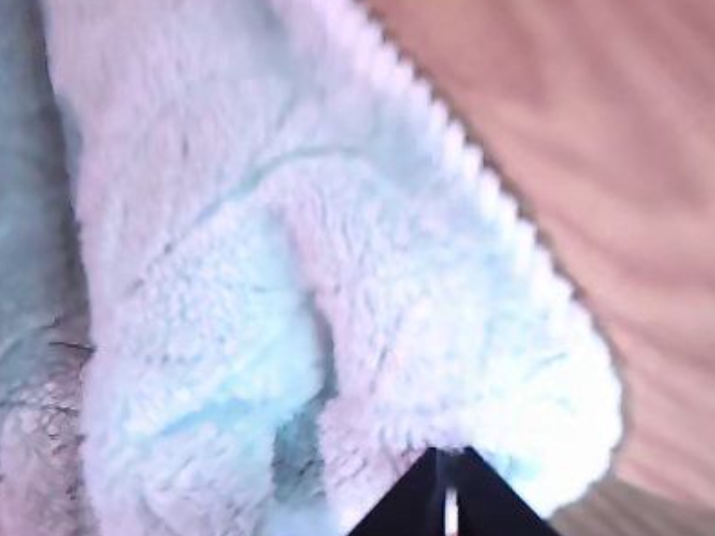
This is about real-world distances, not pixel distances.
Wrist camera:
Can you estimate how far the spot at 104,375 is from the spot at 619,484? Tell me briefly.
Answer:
approx 98 millimetres
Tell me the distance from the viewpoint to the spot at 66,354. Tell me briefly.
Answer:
Estimated at 175 millimetres.
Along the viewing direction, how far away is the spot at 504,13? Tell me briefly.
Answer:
Looks like 162 millimetres.
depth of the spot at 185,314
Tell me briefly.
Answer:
Approximately 158 millimetres.
